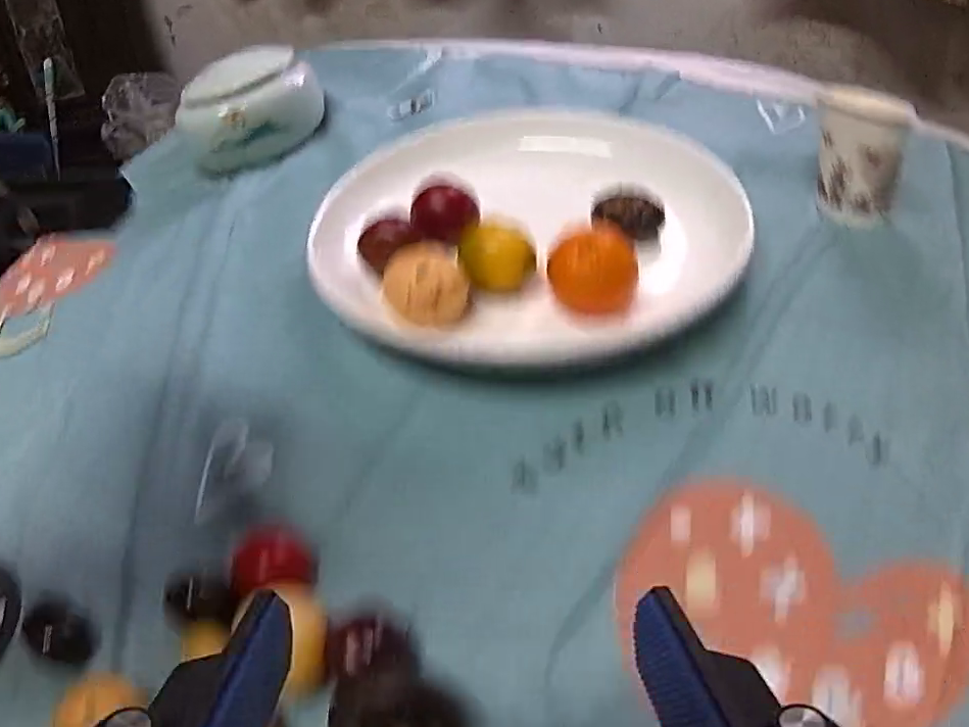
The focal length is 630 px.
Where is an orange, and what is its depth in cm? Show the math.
Location: (590, 262)
Opposite edges: (550, 283), (637, 261)
Span in pixels = sqrt((637 - 550)^2 + (283 - 261)^2) = 90 px
Real span: about 4.4 cm
Depth = focal length * real span / span in pixels = 630 * 4.4 / 90 = 30.8 cm
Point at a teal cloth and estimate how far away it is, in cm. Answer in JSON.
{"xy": [477, 502], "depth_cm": 25.8}
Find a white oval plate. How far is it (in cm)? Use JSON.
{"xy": [534, 165], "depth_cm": 40.1}
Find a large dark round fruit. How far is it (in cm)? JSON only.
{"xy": [443, 207], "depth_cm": 33.5}
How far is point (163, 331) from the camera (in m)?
0.359
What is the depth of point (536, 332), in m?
0.307
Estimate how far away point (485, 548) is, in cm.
24.4
